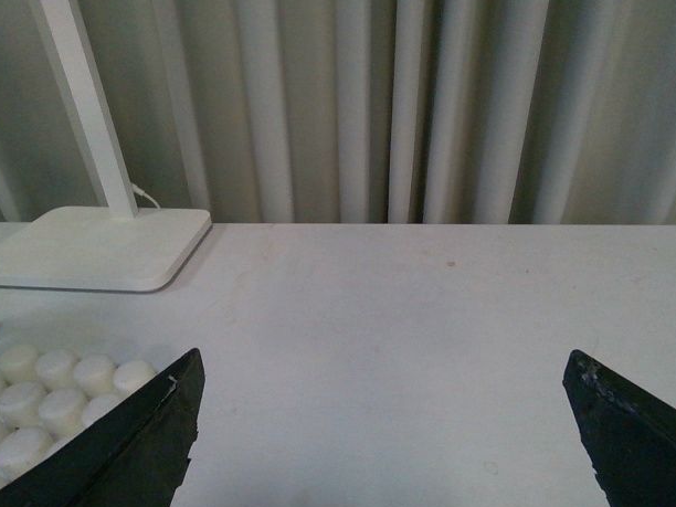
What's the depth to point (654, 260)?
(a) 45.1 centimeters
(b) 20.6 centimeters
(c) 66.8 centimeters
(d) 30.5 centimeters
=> (a)
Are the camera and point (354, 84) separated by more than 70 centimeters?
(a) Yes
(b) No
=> (b)
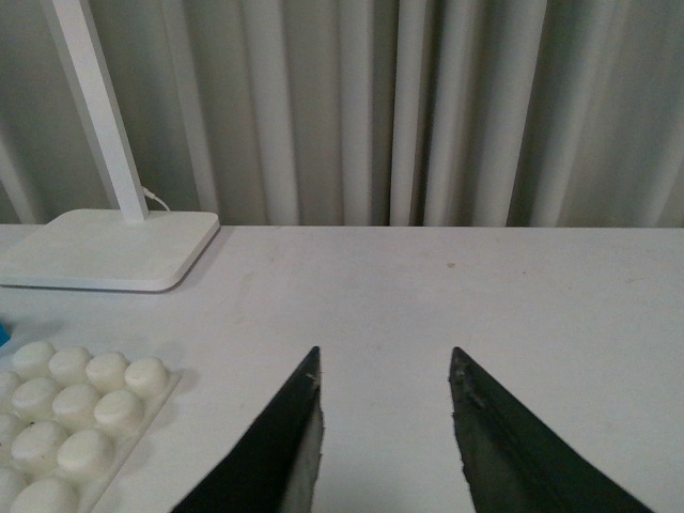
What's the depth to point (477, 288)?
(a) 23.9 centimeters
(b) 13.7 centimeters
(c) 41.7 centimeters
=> (c)
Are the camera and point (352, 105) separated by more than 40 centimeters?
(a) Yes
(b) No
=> (a)
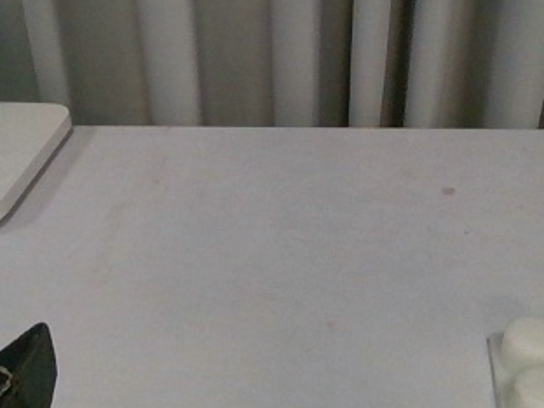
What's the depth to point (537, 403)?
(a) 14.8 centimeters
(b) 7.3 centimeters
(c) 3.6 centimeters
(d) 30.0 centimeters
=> (d)
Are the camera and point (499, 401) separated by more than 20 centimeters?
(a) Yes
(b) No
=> (a)
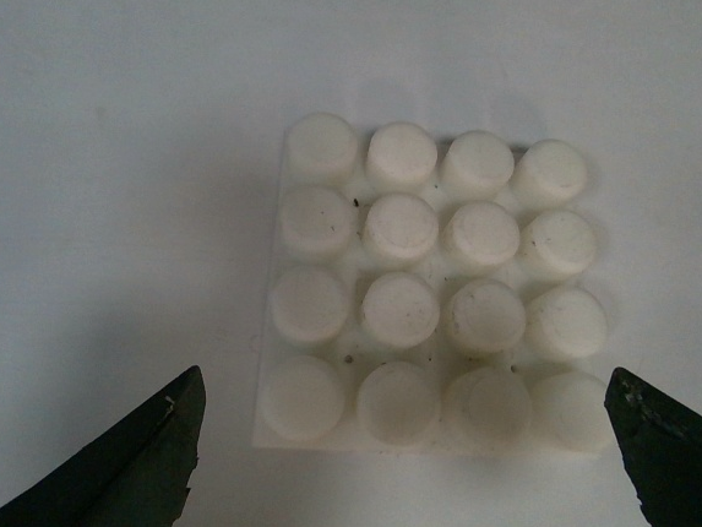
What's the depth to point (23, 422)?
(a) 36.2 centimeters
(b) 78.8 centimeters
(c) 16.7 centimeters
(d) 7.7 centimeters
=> (c)
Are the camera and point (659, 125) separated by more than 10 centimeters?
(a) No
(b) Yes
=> (b)
